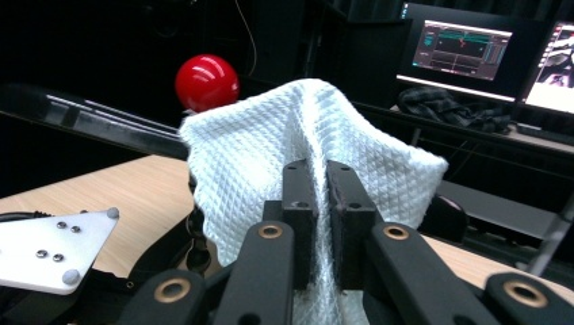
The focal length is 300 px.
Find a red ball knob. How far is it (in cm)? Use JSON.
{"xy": [206, 77], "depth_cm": 13.8}
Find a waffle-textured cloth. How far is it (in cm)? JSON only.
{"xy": [236, 157], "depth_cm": 11.0}
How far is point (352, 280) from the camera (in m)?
0.076
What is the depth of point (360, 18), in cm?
187.8
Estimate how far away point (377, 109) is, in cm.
114.7
